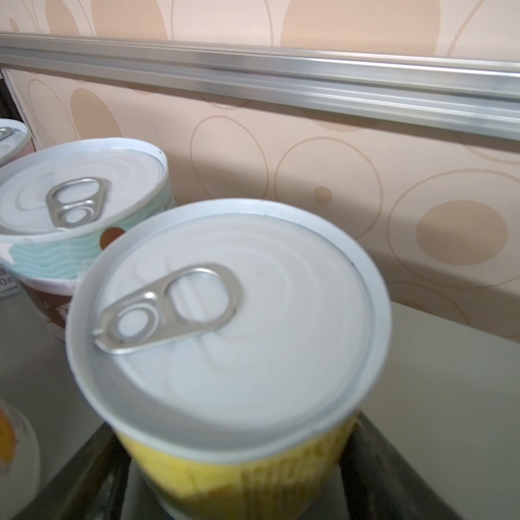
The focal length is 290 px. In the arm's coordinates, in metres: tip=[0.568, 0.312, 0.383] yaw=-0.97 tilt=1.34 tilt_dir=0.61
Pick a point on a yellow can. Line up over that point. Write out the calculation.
Yellow can: at (226, 324)
Where the gripper would land: (233, 422)
Gap right in the image ≈ 0.001 m
Gap up in the image ≈ 0.002 m
Image right, in the arm's axes = (cos(yaw), sin(yaw)) = (cos(-0.97), sin(-0.97)) = (0.565, -0.825)
Image up, in the arm's axes = (-sin(yaw), cos(yaw)) = (0.825, 0.565)
Move = gap right × image right + gap up × image up = 0.001 × (0.565, -0.825) + 0.002 × (0.825, 0.565) = (0.002, 0.000) m
Target = tip + move = (0.568, 0.312) + (0.002, 0.000) = (0.570, 0.312) m
Distance to move = √(0.002² + 0.000²) = 0.002 m
Lined up before moving (within 0.02 m)? 0.002 < 0.02, so yes
